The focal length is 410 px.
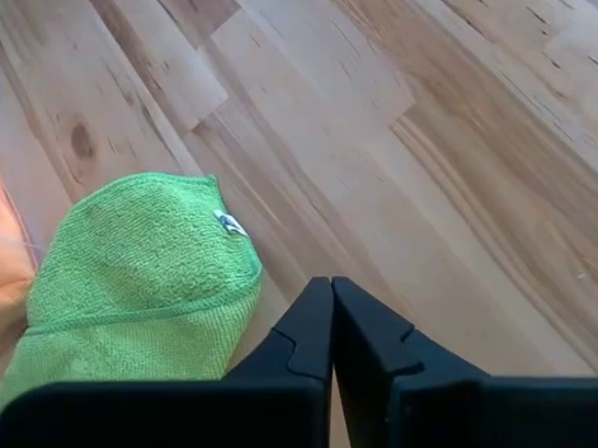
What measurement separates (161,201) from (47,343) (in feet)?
0.309

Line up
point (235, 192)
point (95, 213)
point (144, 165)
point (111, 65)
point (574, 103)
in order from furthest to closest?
point (111, 65), point (144, 165), point (235, 192), point (95, 213), point (574, 103)

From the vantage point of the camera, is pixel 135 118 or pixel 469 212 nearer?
pixel 469 212

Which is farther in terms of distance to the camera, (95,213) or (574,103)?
(95,213)

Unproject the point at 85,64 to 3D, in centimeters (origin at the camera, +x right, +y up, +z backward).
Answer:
(-16.7, 12.5, -31.9)

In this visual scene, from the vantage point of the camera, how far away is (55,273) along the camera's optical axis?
0.226 meters

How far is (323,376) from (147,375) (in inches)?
6.74

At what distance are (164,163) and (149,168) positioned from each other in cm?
1.2

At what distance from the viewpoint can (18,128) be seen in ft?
1.084

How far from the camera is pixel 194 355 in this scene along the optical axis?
19.6 cm

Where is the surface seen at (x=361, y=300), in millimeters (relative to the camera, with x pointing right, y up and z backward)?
(14, -17, -90)

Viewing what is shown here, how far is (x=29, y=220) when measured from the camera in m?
0.308

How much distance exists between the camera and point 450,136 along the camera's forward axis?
0.222 metres

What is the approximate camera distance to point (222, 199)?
0.844 feet

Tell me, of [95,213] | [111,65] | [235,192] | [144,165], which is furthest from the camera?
[111,65]

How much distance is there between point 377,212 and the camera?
8.92 inches

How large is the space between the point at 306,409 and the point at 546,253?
0.201 meters

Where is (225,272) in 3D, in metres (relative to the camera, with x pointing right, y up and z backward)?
(-0.037, -0.024, -0.206)

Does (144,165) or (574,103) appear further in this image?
(144,165)

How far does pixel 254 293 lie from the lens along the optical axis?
0.665 feet

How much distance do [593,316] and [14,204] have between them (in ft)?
1.252

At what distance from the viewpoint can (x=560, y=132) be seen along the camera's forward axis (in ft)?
0.673

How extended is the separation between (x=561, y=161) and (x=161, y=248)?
20.6 centimetres
